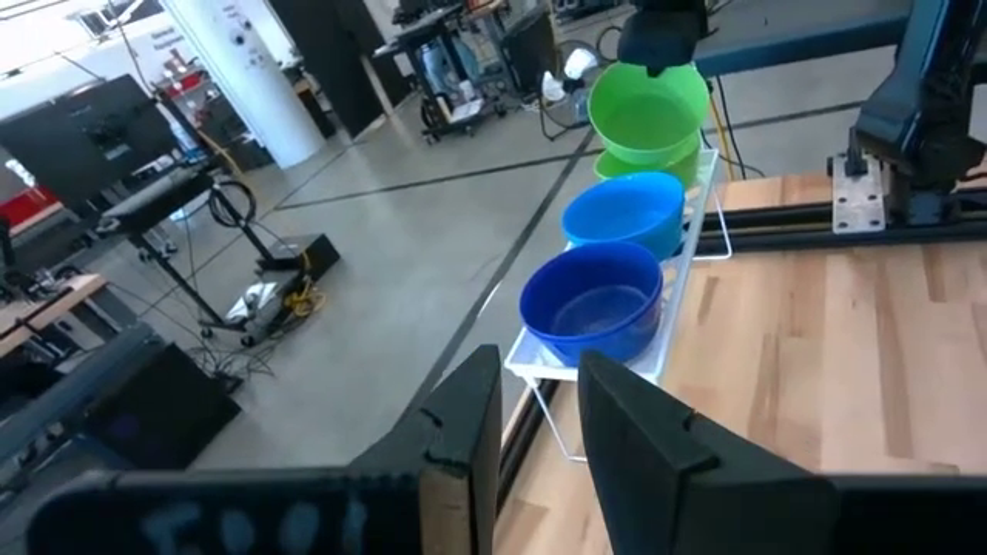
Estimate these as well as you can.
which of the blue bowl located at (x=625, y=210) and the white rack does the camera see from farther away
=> blue bowl
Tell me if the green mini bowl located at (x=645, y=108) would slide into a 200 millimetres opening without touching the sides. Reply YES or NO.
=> YES
